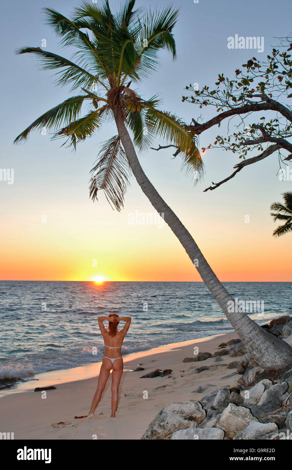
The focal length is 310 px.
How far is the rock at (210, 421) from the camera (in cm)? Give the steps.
Edge pixels: (198, 426), (220, 416)
True size ≈ 35.0 cm
Size in the image = √((220 - 198)² + (426 - 416)²) = 24 px
Distance = focal length · true size / size in the image = 310 · 35.0 / 24 = 452.1 cm
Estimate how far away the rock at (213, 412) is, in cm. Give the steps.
Edge pixels: (206, 418), (222, 410)
True size ≈ 26.9 cm
Size in the image = √((222 - 206)² + (418 - 410)²) = 18 px
Distance = focal length · true size / size in the image = 310 · 26.9 / 18 = 463.3 cm
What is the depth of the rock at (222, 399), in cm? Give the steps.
Edge pixels: (227, 387), (218, 410)
True size ≈ 38.8 cm
Size in the image = √((227 - 218)² + (410 - 387)²) = 25 px
Distance = focal length · true size / size in the image = 310 · 38.8 / 25 = 481.1 cm
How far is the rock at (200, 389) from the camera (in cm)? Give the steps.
Edge pixels: (192, 391), (207, 386)
True size ≈ 37.2 cm
Size in the image = √((207 - 192)² + (391 - 386)²) = 16 px
Distance = focal length · true size / size in the image = 310 · 37.2 / 16 = 720.8 cm
